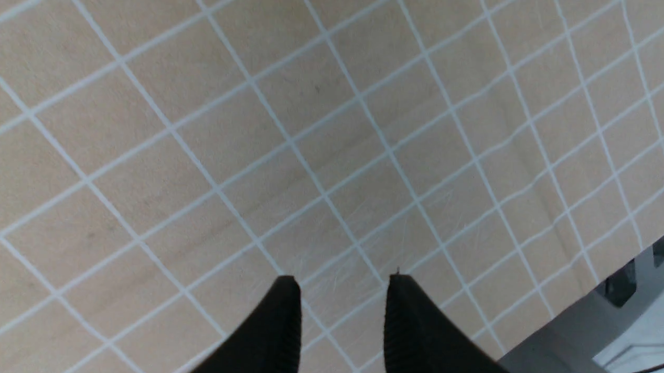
Prompt: how far away is the spot at (x=509, y=148) from the camera in this shot
Measure in cm. Use a full sentence.
Response: From the lens, the spot at (x=509, y=148) is about 31.4 cm away.

Prompt: How far back from the lens is the spot at (x=244, y=100), in cm? Use a full sentence.
Response: From the lens, the spot at (x=244, y=100) is about 25.1 cm away.

Prompt: For this photo, is the spot at (x=163, y=267) or the spot at (x=551, y=36) closer to the camera? Use a full sentence.
Response: Depth-wise, of the spot at (x=163, y=267) and the spot at (x=551, y=36), the nearer is the spot at (x=163, y=267).

Prompt: Who's closer to the camera, the spot at (x=197, y=258) or the spot at (x=417, y=238)? Use a full sentence.
Response: In the comparison between the spot at (x=197, y=258) and the spot at (x=417, y=238), the closer to the camera is the spot at (x=197, y=258).

Prompt: Where along the depth axis is the spot at (x=524, y=102), counting from the camera, in cm? Use a full sentence.
Response: The distance between the camera and the spot at (x=524, y=102) comes out to 31.0 cm.

Prompt: From the spot at (x=417, y=238), how far is the spot at (x=551, y=36), in cm? Use a full sentence.
Response: The direct distance between the spot at (x=417, y=238) and the spot at (x=551, y=36) works out to 15.5 cm.

Prompt: Length of the straight line joining the spot at (x=244, y=100) and the spot at (x=524, y=102), in cm? Use a full sentence.
Response: In the real scene, the spot at (x=244, y=100) and the spot at (x=524, y=102) are separated by 18.2 cm, point to point.

